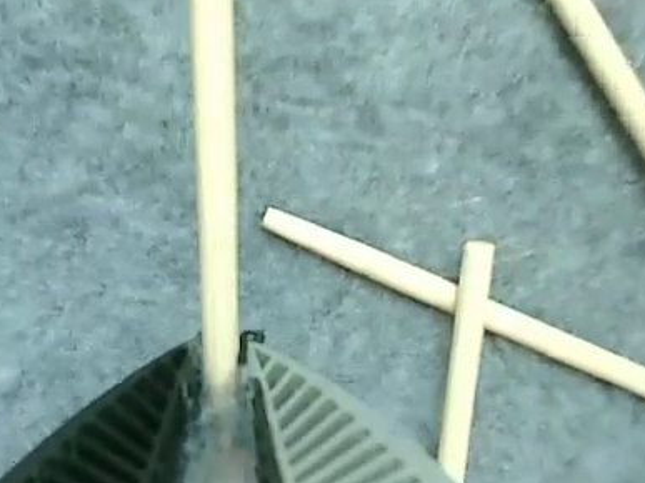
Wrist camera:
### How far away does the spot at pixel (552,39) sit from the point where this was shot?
145 millimetres.

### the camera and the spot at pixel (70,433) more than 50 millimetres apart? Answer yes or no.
Yes.

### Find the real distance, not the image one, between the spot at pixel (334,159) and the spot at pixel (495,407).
63 millimetres.

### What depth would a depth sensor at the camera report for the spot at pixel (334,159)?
147 millimetres.

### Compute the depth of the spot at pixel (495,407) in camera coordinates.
161 millimetres.

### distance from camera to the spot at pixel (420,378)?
159 millimetres.

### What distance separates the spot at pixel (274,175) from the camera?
146 millimetres.

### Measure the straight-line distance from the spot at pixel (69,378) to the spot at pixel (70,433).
52 millimetres.

